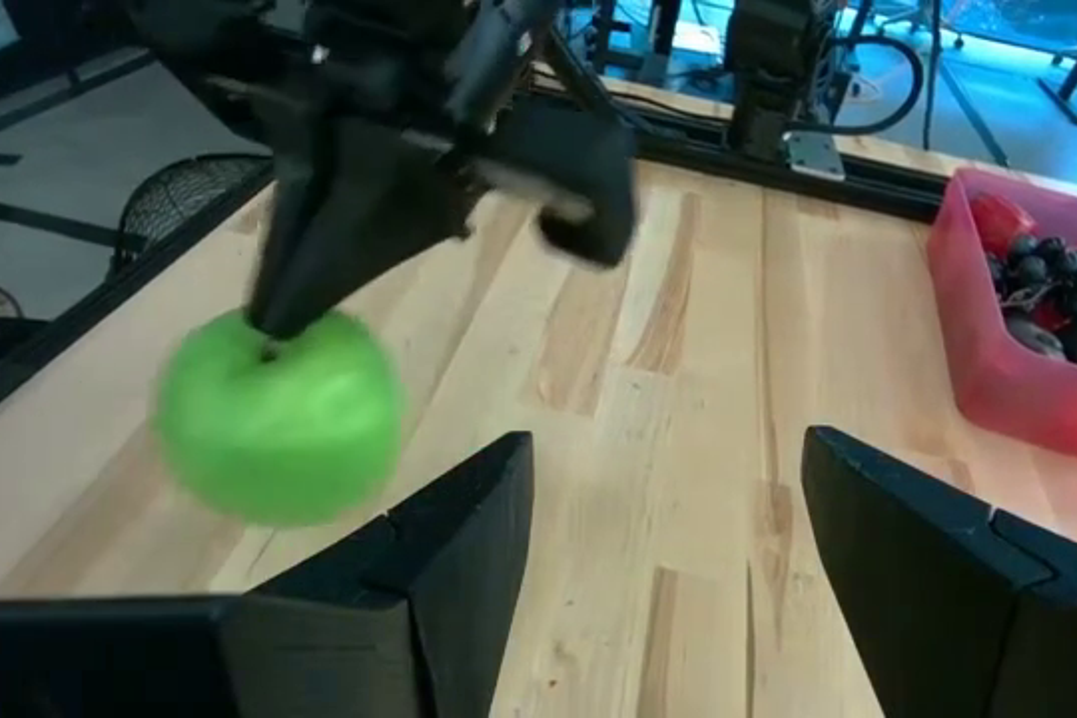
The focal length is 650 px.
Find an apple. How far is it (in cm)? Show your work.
Position in the image: (282, 421)
Endpoints: (275, 527), (279, 342)
Apparent size = √((279 − 275)² + (527 − 342)²) = 185 px
Actual size ≈ 6.1 cm
Depth = focal length × actual size ÷ apparent size = 650 × 6.1 ÷ 185 = 21.4 cm
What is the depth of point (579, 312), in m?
0.426
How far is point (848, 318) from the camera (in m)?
0.472
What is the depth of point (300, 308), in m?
0.212
